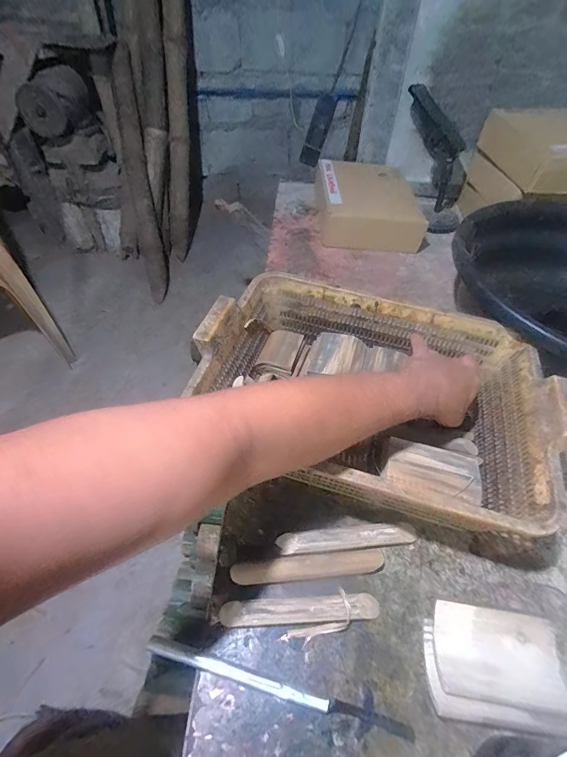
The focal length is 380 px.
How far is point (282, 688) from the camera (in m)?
0.33
